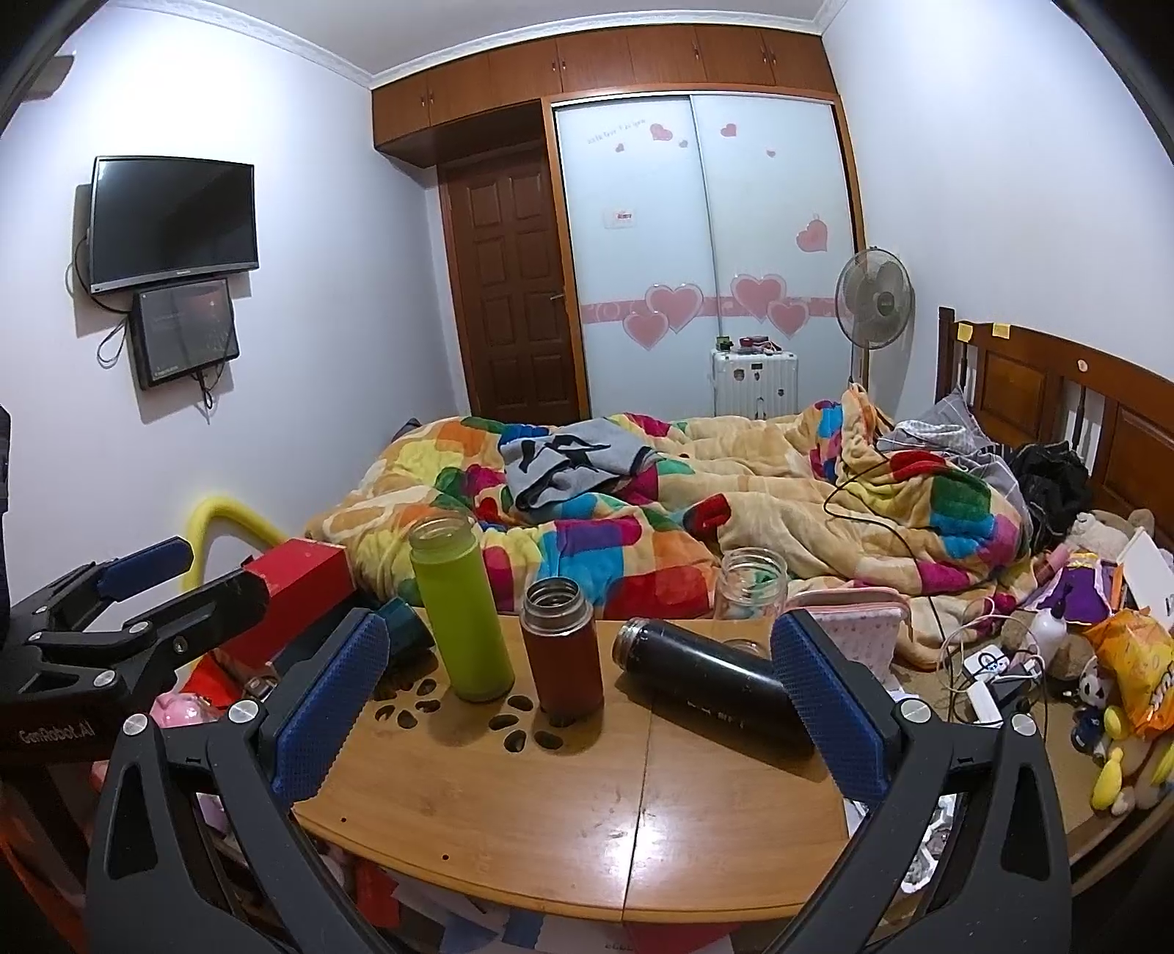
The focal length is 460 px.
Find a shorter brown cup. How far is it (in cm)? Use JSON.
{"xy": [562, 646], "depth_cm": 33.9}
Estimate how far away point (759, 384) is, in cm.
173.6
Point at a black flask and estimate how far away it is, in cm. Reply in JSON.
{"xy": [709, 687], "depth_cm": 33.5}
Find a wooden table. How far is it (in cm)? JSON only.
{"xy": [661, 823], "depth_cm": 26.4}
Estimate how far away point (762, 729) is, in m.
0.305
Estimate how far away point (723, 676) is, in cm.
33.2
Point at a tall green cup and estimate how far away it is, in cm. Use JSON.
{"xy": [459, 610], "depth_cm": 36.3}
